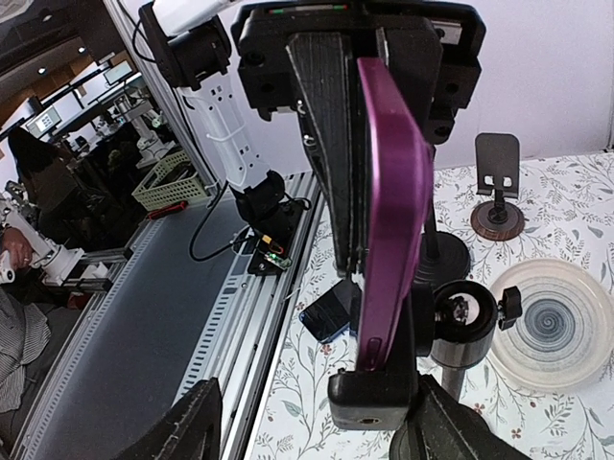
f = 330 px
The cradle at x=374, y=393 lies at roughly 8 centimetres from the camera.
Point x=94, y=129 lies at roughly 327 centimetres from the camera.
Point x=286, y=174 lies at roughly 82 centimetres from the camera.
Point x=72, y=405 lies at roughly 47 centimetres from the camera.
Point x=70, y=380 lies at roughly 53 centimetres from the camera.
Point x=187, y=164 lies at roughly 102 centimetres from the camera.
